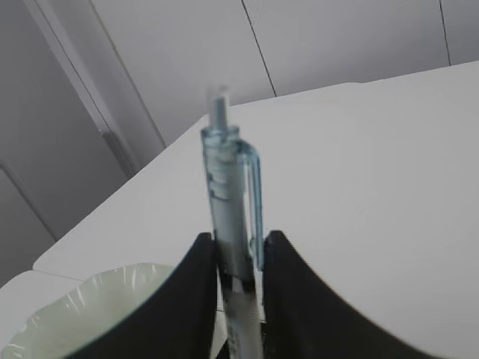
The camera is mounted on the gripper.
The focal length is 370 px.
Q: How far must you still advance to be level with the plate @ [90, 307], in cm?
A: Approximately 20.2 cm
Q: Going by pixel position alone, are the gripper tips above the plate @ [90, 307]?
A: Yes
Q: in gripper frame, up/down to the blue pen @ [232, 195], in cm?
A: Up: 2.5 cm
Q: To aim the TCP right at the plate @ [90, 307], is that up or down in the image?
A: Down
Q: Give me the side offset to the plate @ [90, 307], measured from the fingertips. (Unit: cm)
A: Left: 15.4 cm
